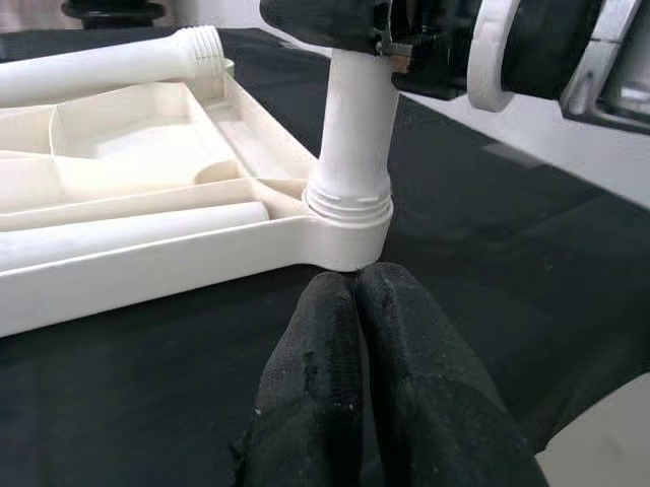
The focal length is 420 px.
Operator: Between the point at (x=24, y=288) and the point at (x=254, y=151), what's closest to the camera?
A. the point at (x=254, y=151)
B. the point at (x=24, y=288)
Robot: B.
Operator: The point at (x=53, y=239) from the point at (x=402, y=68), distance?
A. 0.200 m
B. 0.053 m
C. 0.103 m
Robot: A.
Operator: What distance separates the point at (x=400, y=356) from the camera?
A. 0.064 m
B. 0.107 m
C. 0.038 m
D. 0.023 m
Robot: A.
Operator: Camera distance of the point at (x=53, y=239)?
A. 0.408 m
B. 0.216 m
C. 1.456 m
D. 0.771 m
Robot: B.
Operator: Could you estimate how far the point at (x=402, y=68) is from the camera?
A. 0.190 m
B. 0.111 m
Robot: A.
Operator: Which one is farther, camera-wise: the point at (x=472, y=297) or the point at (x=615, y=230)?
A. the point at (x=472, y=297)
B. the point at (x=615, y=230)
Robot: B.
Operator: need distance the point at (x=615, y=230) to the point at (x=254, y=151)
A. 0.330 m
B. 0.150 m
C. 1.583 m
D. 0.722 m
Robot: A.
